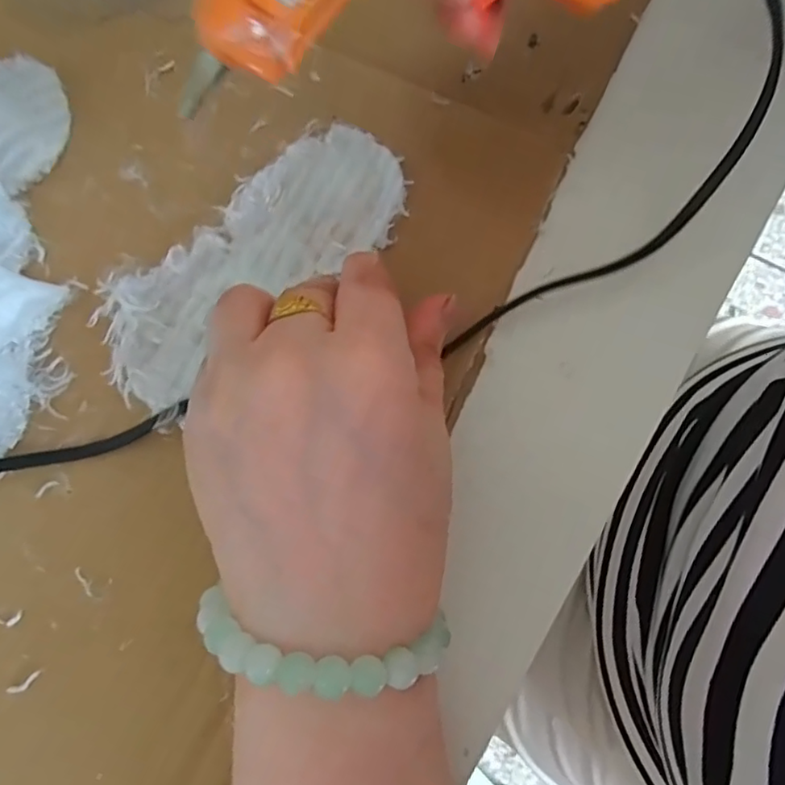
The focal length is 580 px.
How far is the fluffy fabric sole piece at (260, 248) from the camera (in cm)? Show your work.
Edges: (109, 373), (394, 155)
True size: about 14.4 cm
Apparent size = sqrt((394 - 109)^2 + (373 - 155)^2) = 359 px
Distance from the camera = focal length * true size / apparent size = 580 * 14.4 / 359 = 23.3 cm
